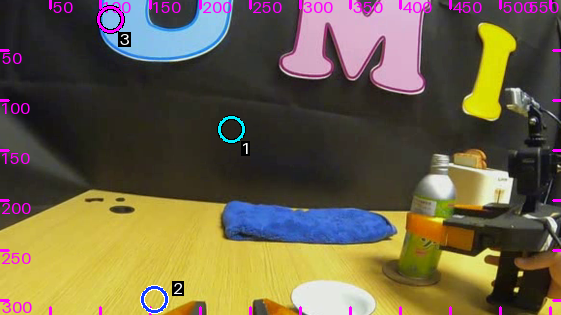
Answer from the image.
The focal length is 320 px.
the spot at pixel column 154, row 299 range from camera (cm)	27.2
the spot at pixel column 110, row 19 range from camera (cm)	51.8
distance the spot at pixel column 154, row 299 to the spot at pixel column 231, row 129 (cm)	44.7
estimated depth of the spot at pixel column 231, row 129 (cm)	65.0
